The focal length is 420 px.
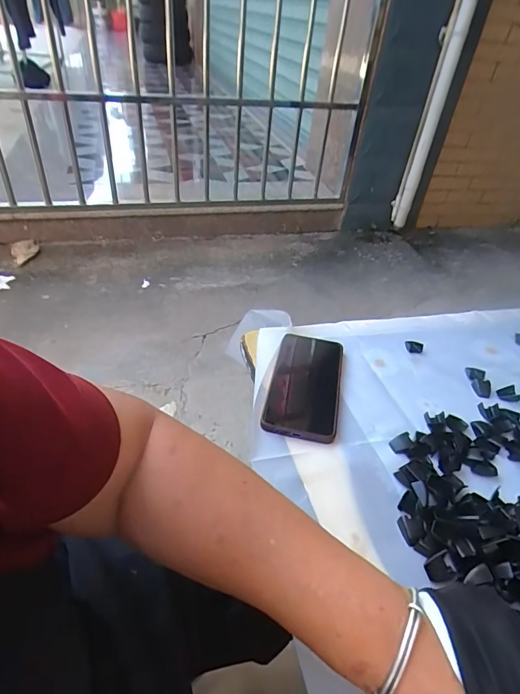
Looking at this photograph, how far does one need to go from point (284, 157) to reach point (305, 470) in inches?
71.20

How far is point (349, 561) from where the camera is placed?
0.254m

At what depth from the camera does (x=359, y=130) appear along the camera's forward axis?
1.637 meters

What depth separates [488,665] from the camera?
21.3cm

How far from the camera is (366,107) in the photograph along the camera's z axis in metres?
1.529

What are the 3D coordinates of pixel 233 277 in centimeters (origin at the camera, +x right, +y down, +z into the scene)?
(-10.0, -25.8, 155.7)

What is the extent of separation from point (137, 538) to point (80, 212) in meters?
1.509

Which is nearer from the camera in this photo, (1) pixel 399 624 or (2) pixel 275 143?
(1) pixel 399 624

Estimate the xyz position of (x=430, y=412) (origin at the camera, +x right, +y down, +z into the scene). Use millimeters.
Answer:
(190, 73, 464)

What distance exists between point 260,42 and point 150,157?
2.982 feet

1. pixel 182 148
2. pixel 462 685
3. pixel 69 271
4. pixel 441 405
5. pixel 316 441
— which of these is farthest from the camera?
pixel 182 148

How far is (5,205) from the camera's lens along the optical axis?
1441mm

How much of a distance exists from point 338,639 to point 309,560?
0.135 feet

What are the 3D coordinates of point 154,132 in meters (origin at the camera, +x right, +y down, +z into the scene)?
(-0.555, -1.129, 2.197)

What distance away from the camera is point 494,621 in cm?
23.4

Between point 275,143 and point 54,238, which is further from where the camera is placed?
point 275,143

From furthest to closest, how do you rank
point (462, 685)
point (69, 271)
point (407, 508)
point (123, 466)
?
point (69, 271)
point (407, 508)
point (123, 466)
point (462, 685)

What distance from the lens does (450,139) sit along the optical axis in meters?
1.695

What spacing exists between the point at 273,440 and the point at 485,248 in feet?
5.771

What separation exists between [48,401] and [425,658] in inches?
9.49

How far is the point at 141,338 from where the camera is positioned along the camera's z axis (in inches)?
51.05

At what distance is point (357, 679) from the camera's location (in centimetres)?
22.5

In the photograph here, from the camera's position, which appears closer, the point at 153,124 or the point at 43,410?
the point at 43,410
